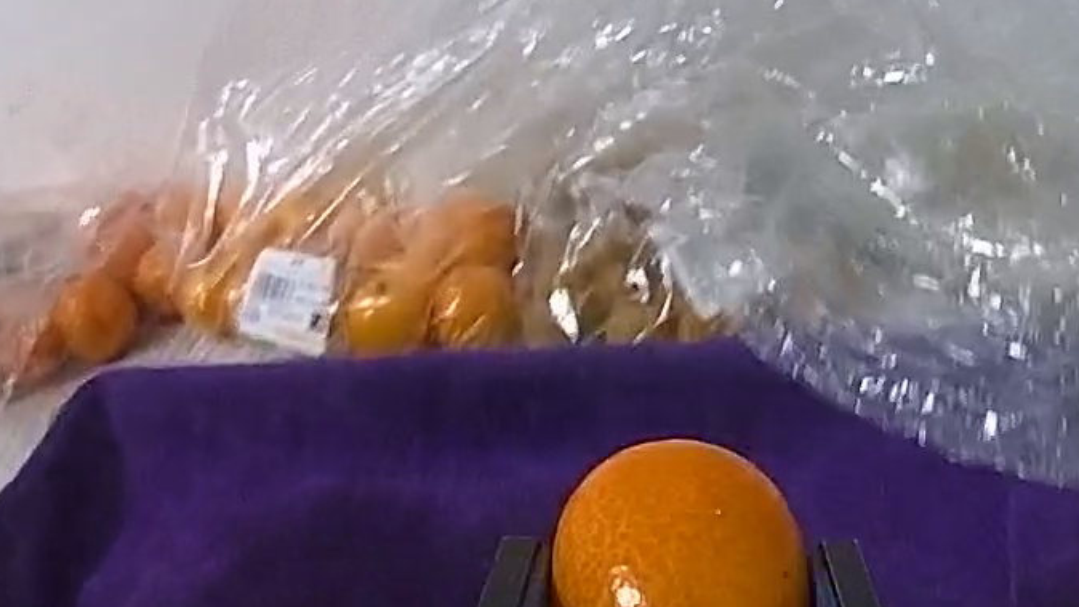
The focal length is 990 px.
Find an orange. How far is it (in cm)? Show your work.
Pixel: (681, 582)
Edges: (553, 587), (807, 587)
Size in pixels = 807 − 553 = 254 px
Physical size ≈ 2.9 cm
Distance = focal length × physical size ÷ size in pixels = 990 × 2.9 ÷ 254 = 11.3 cm
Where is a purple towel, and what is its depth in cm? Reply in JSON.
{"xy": [200, 582], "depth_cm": 28.0}
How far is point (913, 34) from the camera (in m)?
0.271
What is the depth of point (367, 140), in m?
0.387
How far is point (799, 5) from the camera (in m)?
0.291
